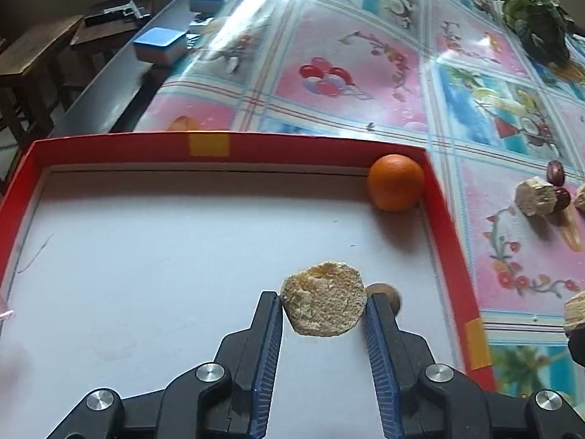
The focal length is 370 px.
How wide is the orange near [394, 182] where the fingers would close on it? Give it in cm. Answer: 3 cm
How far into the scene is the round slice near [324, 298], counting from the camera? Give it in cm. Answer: 12 cm
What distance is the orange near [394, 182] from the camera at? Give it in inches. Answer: 8 in
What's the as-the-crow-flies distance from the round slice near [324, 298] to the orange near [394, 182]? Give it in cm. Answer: 11 cm
